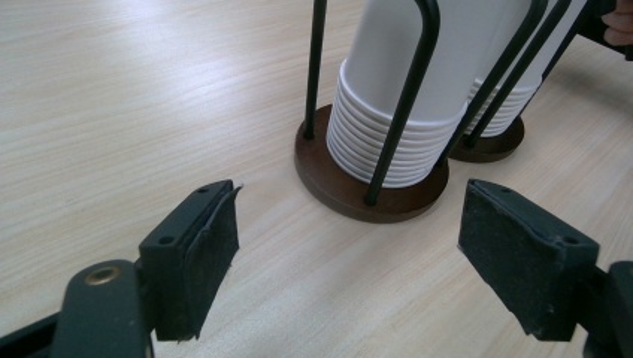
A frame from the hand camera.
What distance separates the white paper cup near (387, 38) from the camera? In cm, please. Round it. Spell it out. Fifteen centimetres.
